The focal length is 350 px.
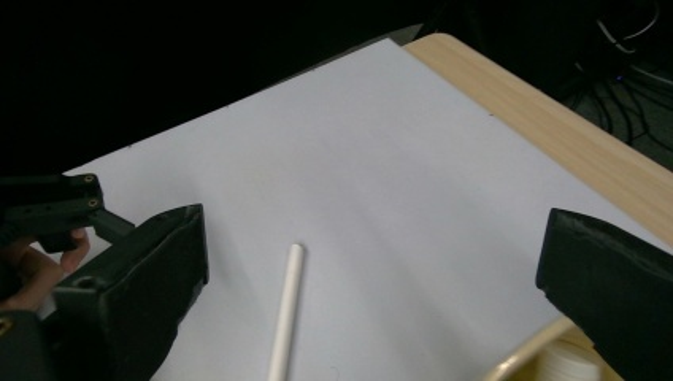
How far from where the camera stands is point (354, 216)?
0.323 meters

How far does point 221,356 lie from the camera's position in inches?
10.33

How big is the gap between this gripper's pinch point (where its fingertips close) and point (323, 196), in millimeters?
231

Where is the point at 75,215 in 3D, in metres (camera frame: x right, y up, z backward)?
(-0.170, -0.016, -0.223)

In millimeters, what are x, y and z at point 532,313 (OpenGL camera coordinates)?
(145, -91, -252)

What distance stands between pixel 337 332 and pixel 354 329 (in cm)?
1.4

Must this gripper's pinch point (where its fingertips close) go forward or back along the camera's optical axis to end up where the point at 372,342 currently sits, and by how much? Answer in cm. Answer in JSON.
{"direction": "forward", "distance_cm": 14.3}

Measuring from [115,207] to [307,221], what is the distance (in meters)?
0.211

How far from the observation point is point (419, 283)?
0.909 feet

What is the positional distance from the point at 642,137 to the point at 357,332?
4.448ft

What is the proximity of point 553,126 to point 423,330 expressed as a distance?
0.281 m

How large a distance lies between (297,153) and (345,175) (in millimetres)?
63

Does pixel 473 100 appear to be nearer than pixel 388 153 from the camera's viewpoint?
No

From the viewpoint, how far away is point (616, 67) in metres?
1.220

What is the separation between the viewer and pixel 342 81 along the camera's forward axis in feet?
1.461

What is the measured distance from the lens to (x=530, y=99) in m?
0.413

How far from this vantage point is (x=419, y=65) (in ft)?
1.465

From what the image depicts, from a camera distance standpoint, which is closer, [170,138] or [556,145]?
[556,145]

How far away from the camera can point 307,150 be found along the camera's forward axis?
15.03 inches

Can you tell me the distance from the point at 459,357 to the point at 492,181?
164mm

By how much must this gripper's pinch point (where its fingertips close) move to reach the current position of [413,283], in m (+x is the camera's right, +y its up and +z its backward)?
(0.054, -0.068, -0.165)

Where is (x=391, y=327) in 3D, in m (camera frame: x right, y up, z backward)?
(0.042, -0.104, -0.259)

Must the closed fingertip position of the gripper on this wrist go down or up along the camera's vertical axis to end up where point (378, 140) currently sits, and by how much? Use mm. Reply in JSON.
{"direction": "up", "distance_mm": 61}

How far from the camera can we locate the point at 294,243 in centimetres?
30.6

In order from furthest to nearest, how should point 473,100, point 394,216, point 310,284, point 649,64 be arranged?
point 649,64 → point 473,100 → point 394,216 → point 310,284

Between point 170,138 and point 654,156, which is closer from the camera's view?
point 170,138

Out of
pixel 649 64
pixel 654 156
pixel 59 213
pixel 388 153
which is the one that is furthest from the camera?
pixel 649 64
